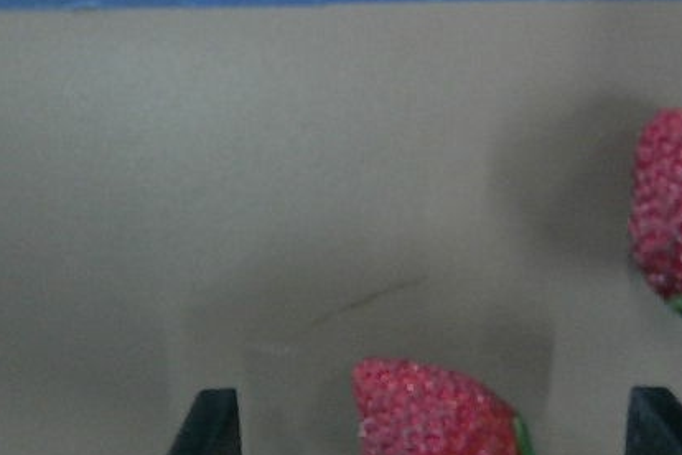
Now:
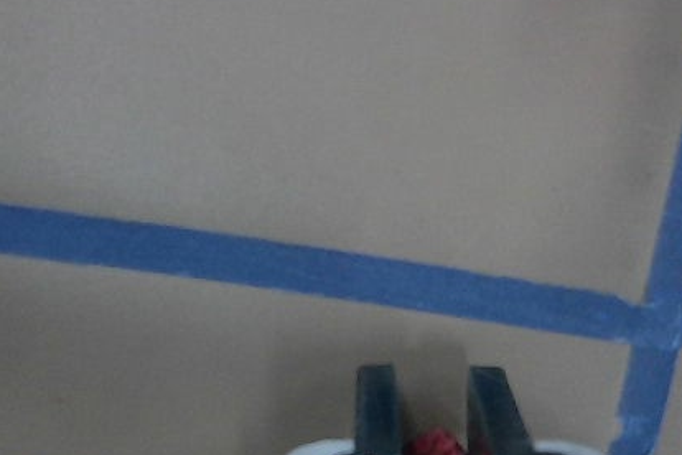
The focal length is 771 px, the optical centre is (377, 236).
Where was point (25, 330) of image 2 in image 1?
[271, 92]
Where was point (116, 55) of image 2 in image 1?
out of view
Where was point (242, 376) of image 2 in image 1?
[511, 107]
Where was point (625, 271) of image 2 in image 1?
out of view
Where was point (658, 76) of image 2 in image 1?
out of view
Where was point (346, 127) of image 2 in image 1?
out of view
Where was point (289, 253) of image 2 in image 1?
out of view
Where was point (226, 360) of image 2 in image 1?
[492, 91]
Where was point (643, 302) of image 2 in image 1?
out of view
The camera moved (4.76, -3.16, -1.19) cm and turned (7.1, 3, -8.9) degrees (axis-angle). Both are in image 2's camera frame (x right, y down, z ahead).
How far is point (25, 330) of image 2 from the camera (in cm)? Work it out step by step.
Match in image 1: (271, 92)
Lens distortion: small
Without the rotation = (271, 92) rotated by (-7.1, -3, 8.9) degrees = (248, 170)
Parallax in x = 248 - 25 = 223 px
Pixels from centre = 248 - 377 = -129 px
Depth = (focal length * move right - pixels from centre * move ahead) / parallax = (771 * 4.76 - (-129) * (-1.19)) / 223 = (3669.96 - 153.51) / 223 = 3516.45 / 223 = 15.8 cm
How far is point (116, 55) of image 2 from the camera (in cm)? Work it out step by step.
Match in image 1: out of view, so can't triangulate
Depth by eye ~ 14.8 cm
